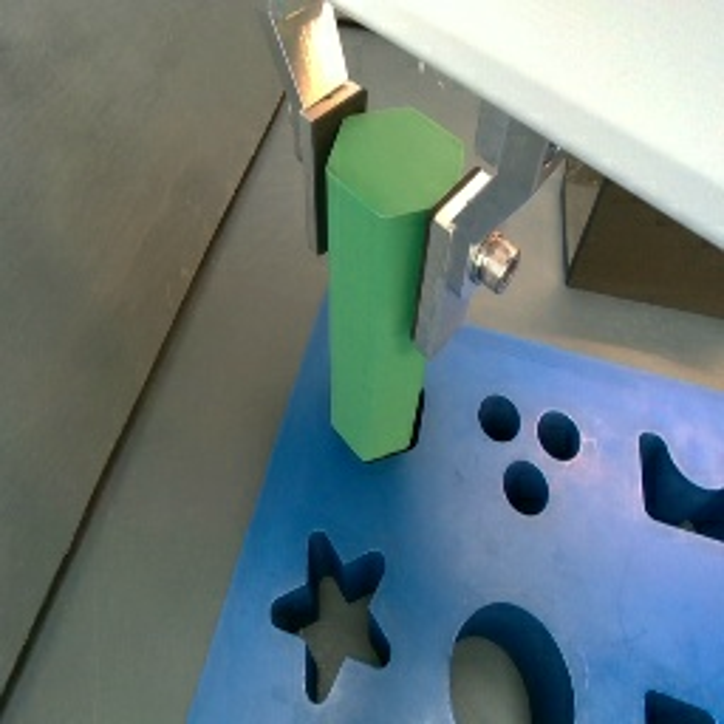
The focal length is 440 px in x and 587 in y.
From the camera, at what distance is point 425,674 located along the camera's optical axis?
6.18 inches

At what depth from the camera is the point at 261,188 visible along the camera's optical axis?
0.35 m

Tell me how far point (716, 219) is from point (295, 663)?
0.509 ft

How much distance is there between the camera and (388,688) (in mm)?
155

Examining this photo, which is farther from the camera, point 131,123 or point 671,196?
point 131,123

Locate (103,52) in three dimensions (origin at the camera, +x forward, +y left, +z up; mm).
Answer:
(271, 155, 145)

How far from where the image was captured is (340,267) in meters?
0.14

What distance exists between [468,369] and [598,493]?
6.8 centimetres

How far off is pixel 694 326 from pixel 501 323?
124mm

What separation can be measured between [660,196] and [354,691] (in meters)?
0.15

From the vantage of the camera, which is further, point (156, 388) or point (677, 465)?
point (156, 388)

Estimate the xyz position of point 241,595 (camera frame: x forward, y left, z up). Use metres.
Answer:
(0.171, 0.043, -0.067)

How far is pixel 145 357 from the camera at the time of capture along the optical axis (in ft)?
0.89

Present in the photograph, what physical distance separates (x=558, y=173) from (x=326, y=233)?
10.92 inches

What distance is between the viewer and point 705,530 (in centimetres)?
20.8

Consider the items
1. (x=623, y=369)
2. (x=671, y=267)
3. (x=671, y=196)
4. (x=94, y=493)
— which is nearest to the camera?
(x=671, y=196)

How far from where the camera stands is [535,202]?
0.34 meters

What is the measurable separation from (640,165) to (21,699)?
0.897ft

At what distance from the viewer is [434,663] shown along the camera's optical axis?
158 mm

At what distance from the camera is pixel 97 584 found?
222 mm

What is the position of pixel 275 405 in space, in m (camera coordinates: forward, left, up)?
(0.265, 0.046, -0.018)

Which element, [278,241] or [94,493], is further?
[278,241]

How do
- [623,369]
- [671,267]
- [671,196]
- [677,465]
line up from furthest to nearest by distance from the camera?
[671,267] → [623,369] → [677,465] → [671,196]
